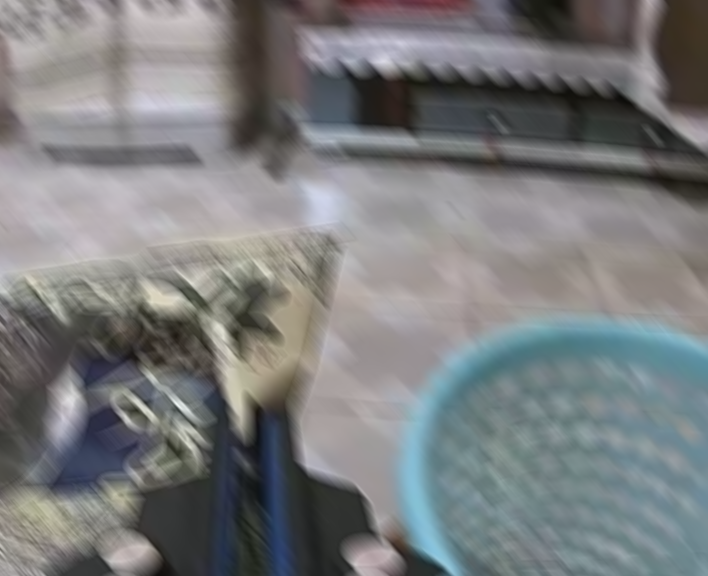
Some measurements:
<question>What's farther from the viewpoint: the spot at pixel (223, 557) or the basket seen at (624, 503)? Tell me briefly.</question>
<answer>Probably the basket seen at (624, 503).</answer>
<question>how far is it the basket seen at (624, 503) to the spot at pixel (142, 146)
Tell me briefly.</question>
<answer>Best guess: 187 centimeters.</answer>
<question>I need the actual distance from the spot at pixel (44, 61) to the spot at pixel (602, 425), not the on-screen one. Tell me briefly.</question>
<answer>198 centimeters</answer>
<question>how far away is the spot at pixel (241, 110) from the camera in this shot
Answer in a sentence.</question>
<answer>It's about 202 centimeters away.</answer>
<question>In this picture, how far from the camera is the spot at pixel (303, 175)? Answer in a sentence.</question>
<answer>I'd say 194 centimeters.</answer>
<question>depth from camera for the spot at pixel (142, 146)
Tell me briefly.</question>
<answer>Around 198 centimeters.</answer>
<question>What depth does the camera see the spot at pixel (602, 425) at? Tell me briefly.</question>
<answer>Roughly 41 centimeters.</answer>
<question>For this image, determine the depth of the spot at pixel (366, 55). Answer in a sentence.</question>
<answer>Its depth is about 190 centimeters.</answer>
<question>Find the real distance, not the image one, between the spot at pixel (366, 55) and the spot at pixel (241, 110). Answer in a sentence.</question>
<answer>It comes to 44 centimeters.</answer>
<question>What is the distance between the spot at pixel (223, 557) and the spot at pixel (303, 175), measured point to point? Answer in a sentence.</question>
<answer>I'd say 190 centimeters.</answer>
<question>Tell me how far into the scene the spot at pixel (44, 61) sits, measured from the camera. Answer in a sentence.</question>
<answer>It's 183 centimeters away.</answer>
